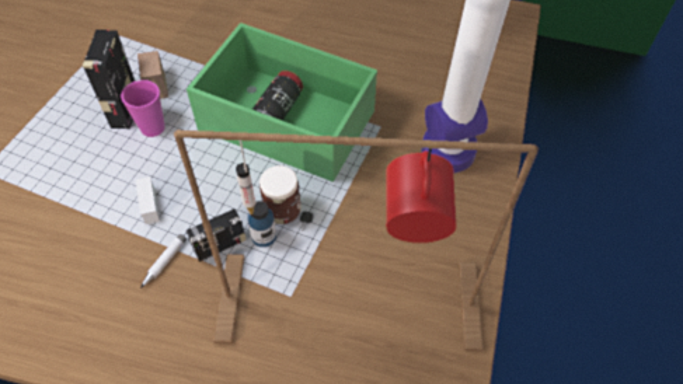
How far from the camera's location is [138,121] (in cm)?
127.3

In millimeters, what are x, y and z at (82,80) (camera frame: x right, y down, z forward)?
(-541, -233, 1401)

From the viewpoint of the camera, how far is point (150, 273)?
44.63 inches

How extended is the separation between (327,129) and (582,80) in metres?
1.65

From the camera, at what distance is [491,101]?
4.530ft

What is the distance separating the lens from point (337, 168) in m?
1.25

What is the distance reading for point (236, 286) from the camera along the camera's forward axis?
112.4cm

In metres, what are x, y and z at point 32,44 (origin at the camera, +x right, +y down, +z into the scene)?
(-0.668, -0.321, 1.460)

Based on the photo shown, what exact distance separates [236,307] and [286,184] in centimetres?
22.4

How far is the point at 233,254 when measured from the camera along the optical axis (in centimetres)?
116.1

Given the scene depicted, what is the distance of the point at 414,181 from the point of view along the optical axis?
0.81 metres

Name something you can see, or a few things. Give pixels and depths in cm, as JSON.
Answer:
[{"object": "jar", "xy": [281, 194], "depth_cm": 112.7}, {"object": "box", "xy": [223, 233], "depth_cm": 113.2}, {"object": "mug", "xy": [420, 198], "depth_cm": 79.3}, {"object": "block", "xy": [147, 201], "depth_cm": 119.1}]

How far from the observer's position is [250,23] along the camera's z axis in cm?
150.6

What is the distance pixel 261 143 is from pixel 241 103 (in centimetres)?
14.8
